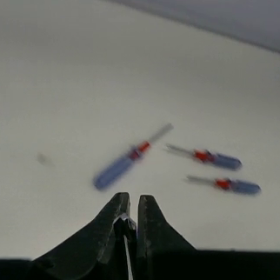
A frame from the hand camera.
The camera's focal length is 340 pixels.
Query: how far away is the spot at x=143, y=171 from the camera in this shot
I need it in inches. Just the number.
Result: 19.3
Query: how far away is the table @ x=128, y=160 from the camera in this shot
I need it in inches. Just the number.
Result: 18.9
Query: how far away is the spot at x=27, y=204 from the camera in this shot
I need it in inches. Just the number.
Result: 15.4
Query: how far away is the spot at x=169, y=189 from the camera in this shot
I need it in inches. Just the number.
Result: 20.0
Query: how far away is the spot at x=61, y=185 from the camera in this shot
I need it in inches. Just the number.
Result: 16.5
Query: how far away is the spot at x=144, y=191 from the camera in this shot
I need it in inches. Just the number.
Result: 19.0
